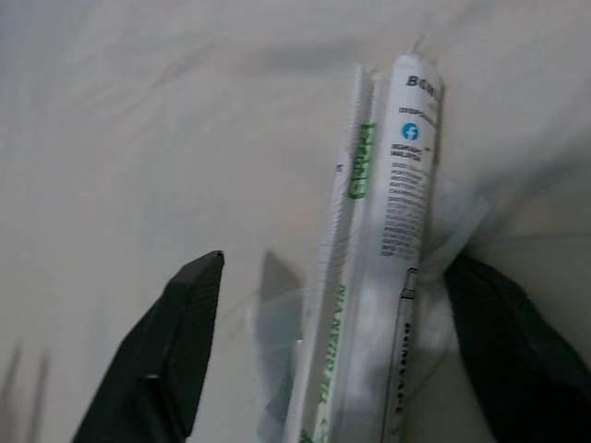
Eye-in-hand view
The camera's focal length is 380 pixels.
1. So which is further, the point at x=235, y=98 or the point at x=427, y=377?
The point at x=235, y=98.
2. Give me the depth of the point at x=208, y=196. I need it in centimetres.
14.2 cm.
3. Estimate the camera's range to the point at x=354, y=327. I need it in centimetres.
9.3 cm.
